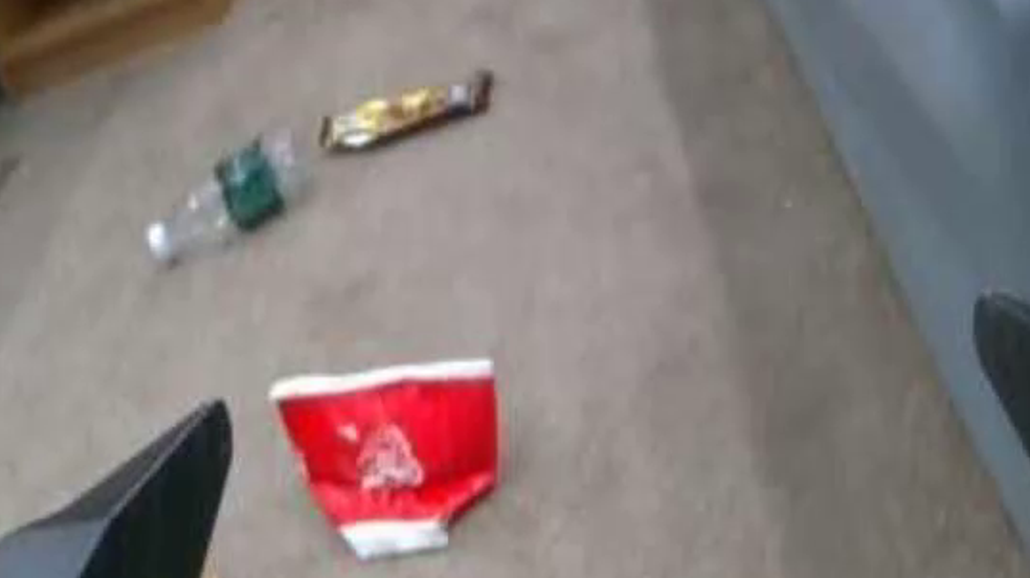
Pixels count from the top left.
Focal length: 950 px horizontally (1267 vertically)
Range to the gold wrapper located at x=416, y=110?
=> Around 106.9cm.
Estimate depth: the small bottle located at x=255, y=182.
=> Close to 100.2cm.
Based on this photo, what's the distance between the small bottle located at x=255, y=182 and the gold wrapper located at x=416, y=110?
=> My estimate is 18.7cm.
